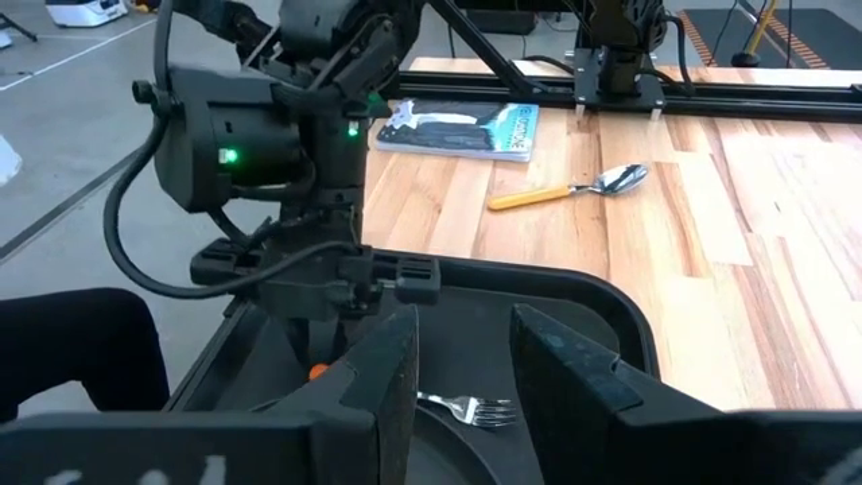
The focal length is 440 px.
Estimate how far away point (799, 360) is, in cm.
35.1
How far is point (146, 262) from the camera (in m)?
1.68
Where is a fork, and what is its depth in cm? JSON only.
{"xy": [486, 412], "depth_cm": 32.9}
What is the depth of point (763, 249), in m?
0.44
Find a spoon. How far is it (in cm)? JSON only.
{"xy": [624, 177], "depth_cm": 51.5}
